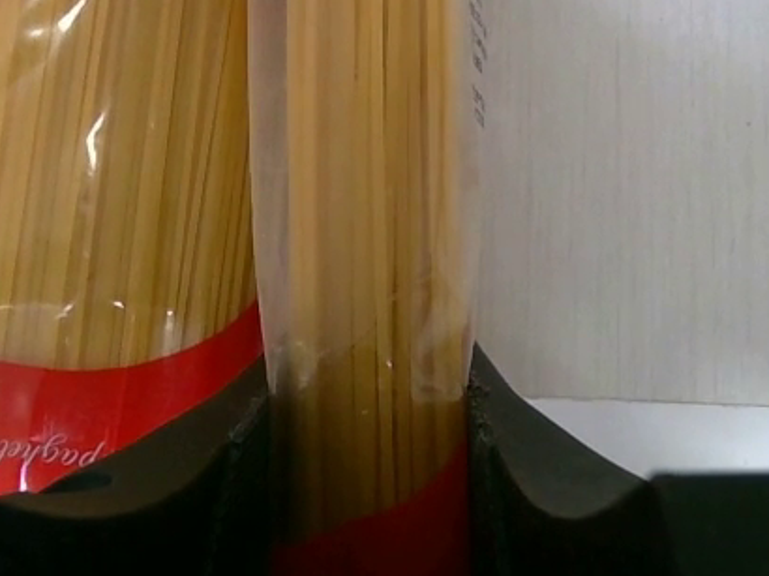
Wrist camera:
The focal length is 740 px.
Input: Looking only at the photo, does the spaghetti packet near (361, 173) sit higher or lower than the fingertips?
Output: higher
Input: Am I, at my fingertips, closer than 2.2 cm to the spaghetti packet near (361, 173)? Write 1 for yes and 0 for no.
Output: 0
